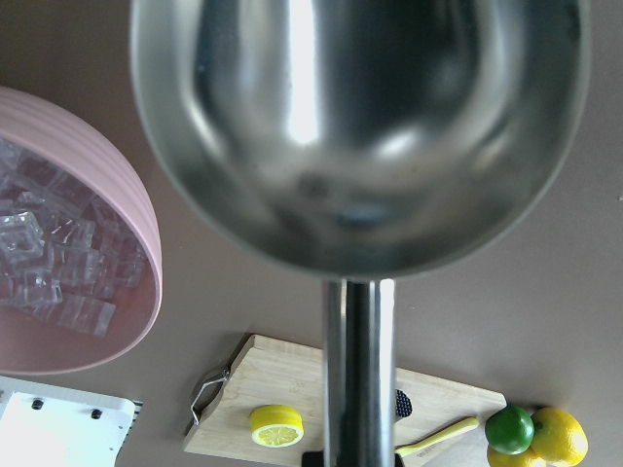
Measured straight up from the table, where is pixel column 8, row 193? 4.6cm.
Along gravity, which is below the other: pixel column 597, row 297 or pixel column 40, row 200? Pixel column 597, row 297.
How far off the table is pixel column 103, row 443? 1.7cm.
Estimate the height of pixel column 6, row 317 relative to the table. 6.0cm.
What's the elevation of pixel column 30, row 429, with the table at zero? 2.2cm.
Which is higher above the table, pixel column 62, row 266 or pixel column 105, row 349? Pixel column 105, row 349.
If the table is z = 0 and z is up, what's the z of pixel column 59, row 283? 5.8cm.
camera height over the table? 27.7cm.
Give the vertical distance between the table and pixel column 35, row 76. 0.0cm.
